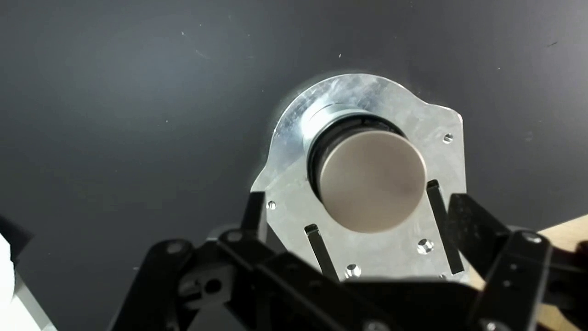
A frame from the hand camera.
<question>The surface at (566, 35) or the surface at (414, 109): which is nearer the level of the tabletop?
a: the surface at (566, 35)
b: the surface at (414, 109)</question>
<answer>a</answer>
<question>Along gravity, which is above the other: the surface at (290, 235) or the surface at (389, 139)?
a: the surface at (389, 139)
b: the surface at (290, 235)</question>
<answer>a</answer>
